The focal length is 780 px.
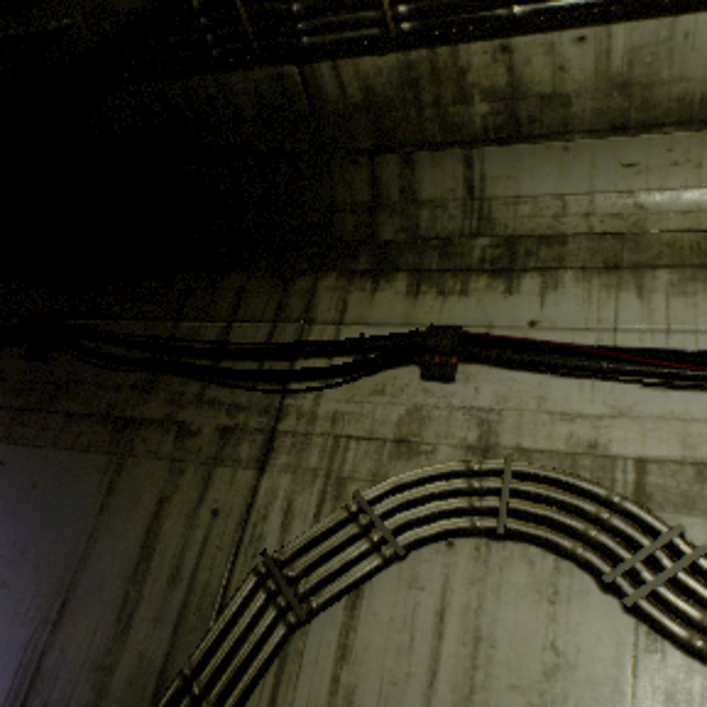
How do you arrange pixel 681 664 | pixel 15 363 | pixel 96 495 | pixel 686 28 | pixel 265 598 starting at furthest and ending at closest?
pixel 15 363, pixel 96 495, pixel 686 28, pixel 265 598, pixel 681 664

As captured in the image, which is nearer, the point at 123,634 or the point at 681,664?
the point at 681,664

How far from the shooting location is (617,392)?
4.49m

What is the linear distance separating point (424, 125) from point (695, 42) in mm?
1536

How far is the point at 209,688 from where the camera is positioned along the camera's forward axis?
154 inches

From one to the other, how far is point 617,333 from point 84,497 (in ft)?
11.0

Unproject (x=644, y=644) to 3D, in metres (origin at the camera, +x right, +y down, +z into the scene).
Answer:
(1.27, 1.31, 3.71)

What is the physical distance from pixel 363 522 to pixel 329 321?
1517 millimetres

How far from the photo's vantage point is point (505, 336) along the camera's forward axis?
4.74m

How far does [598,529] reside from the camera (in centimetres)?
398

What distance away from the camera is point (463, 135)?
5243mm

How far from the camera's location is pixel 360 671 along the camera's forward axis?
3.86m

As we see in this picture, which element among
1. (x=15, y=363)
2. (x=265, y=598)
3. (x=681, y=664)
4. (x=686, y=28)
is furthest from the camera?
(x=15, y=363)

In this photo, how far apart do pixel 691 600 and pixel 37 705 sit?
335 cm

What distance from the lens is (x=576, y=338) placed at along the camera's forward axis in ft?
15.6

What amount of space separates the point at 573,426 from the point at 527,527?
2.22 feet

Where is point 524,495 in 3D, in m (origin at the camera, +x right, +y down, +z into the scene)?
(0.85, 0.74, 4.17)

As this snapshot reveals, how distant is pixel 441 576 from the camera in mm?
4068

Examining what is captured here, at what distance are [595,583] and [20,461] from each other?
3638 millimetres

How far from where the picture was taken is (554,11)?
4340 mm

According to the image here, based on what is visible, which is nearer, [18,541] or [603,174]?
[18,541]

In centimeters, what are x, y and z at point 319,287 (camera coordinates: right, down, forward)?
(-27, -45, 544)

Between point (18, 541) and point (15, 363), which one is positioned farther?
point (15, 363)
